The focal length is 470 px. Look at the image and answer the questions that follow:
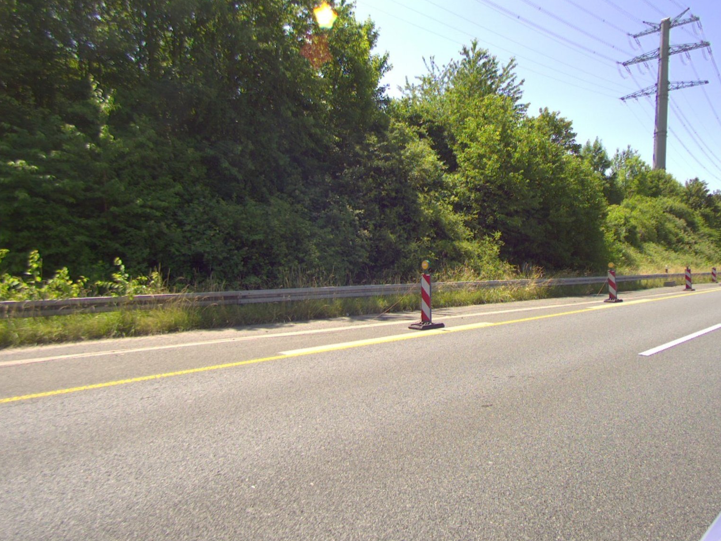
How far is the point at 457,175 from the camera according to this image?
23395 millimetres

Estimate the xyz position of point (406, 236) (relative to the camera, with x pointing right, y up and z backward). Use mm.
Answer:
(1902, 1354, -19600)

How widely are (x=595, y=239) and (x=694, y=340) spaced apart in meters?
22.6

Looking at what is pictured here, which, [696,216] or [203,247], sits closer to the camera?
[203,247]

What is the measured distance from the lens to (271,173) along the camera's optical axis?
17932mm

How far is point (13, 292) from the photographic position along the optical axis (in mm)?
10091

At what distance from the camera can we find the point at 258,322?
37.3 feet

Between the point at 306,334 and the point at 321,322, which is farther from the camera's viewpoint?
the point at 321,322

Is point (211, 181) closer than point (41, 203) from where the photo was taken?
No

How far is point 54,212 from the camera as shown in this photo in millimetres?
12186

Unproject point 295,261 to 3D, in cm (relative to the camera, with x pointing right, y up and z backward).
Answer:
(-191, 25, -1398)

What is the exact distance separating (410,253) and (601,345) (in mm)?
9941

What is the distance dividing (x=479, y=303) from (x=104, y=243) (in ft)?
39.2

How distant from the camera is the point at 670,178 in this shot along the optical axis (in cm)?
6626

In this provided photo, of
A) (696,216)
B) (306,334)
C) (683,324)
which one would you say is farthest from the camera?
(696,216)

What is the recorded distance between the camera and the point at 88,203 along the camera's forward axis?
13288 mm

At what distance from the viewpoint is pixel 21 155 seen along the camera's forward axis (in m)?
12.5

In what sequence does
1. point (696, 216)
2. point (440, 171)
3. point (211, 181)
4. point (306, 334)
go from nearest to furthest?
point (306, 334) < point (211, 181) < point (440, 171) < point (696, 216)

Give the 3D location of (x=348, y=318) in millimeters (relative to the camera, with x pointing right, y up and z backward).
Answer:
(-322, -1203, -12263)

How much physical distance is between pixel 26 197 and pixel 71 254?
165 centimetres

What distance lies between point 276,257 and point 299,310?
9.51 feet

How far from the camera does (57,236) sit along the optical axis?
1235 centimetres

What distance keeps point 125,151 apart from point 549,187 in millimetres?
20594
